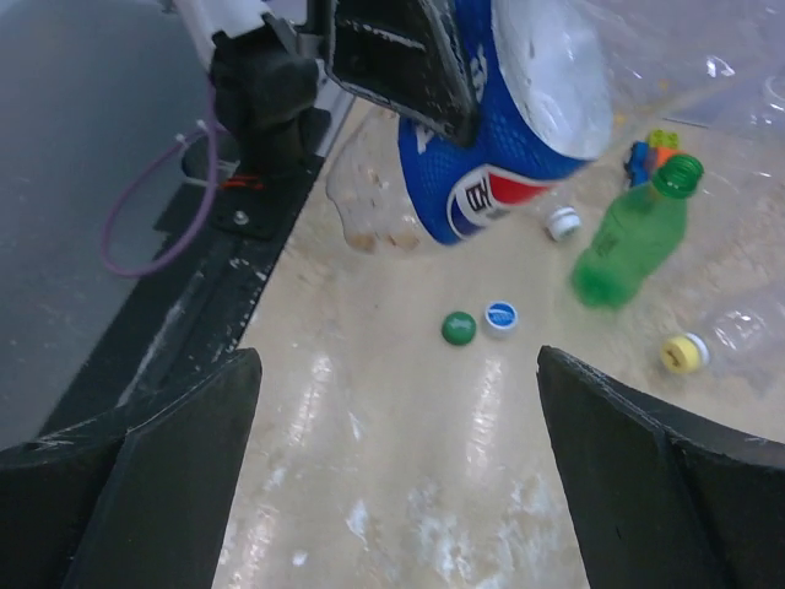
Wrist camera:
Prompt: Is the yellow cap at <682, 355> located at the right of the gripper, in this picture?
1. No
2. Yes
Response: 2. Yes

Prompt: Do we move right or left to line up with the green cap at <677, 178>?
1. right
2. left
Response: 1. right

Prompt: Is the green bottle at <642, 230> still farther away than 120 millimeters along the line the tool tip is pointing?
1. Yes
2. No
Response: 1. Yes

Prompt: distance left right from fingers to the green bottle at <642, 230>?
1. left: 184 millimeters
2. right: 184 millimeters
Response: 2. right: 184 millimeters

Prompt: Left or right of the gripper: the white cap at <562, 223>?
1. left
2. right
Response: 2. right

